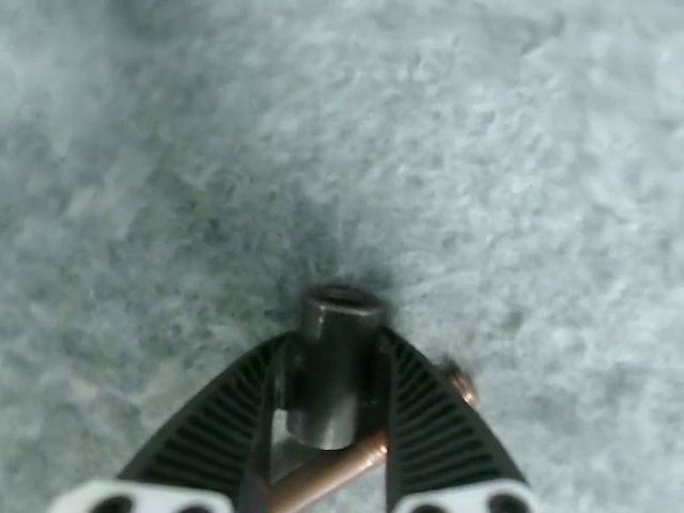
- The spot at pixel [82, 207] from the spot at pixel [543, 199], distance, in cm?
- 10.8 cm
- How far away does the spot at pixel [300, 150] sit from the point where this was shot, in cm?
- It's roughly 10.9 cm from the lens.
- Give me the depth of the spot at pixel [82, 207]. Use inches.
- The camera is 4.6 in from the spot at pixel [82, 207].
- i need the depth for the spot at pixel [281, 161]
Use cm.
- The camera is 11.0 cm from the spot at pixel [281, 161].
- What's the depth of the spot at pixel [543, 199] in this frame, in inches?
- 4.2 in, roughly.
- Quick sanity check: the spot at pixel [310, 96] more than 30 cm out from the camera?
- No
